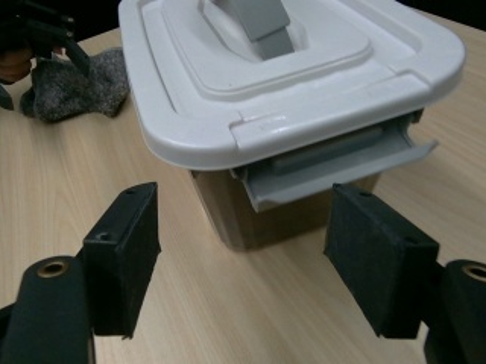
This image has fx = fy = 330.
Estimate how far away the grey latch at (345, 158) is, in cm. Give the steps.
Actual size ≈ 8.7 cm
Edges: (247, 190), (409, 139)
Apparent size = √((409 − 247)² + (190 − 139)²) = 170 px
Distance = focal length × actual size / apparent size = 330 × 8.7 / 170 = 16.9 cm
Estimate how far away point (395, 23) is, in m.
0.185
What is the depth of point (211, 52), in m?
0.197
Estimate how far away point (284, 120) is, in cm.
14.9
